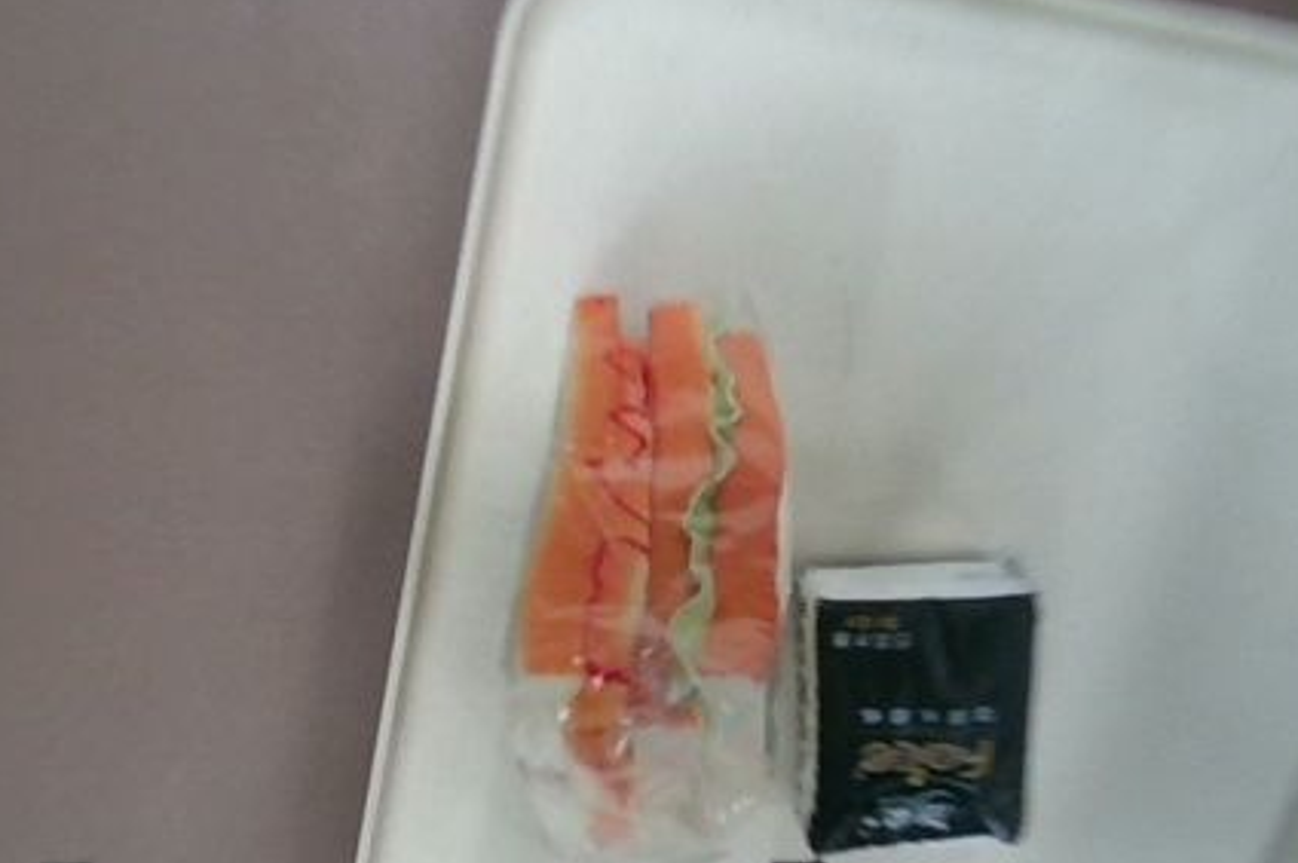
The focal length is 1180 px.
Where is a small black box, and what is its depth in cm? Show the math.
Position in the image: (910, 699)
Opposite edges: (912, 564), (921, 842)
Size in pixels = √((921 - 912)² + (842 - 564)²) = 278 px
True size ≈ 6.9 cm
Distance from the camera = focal length × true size / size in pixels = 1180 × 6.9 / 278 = 29.3 cm
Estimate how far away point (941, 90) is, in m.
0.265
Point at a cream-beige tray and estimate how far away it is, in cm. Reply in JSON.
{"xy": [1057, 197], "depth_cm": 27.1}
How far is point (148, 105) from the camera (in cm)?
27.5
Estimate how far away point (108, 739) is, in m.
0.328
